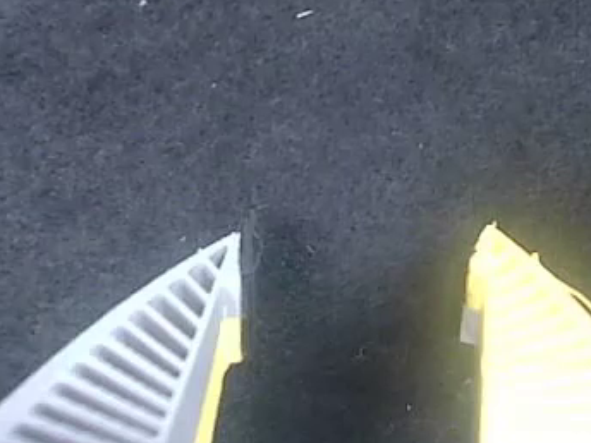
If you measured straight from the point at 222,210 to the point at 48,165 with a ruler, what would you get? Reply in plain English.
My estimate is 30 mm.
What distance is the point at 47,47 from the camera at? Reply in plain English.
Around 128 mm.
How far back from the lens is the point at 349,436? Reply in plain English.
Around 152 mm.
